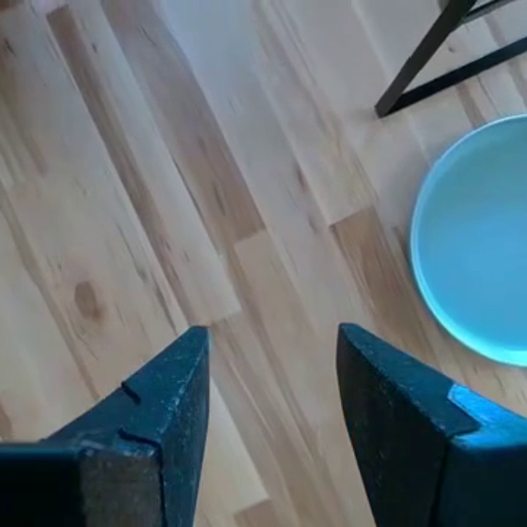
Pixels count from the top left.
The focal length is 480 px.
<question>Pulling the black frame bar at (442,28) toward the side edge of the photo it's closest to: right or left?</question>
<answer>right</answer>
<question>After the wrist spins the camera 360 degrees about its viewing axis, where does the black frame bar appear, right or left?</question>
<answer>right</answer>
